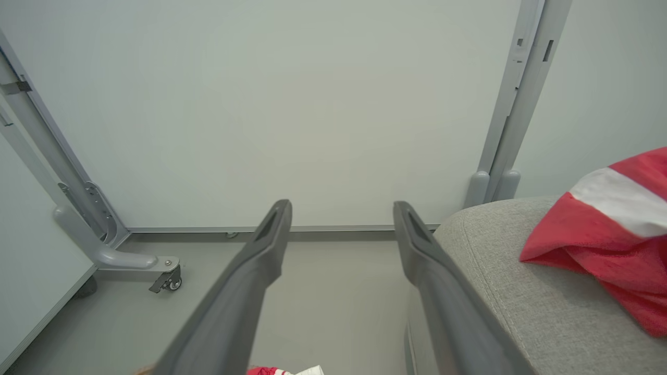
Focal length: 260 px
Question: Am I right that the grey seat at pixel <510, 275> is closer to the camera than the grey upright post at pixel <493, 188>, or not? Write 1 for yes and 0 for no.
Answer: 1

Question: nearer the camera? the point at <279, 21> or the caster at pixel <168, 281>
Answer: the point at <279, 21>

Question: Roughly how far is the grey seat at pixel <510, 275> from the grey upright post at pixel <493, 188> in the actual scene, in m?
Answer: 0.427 m

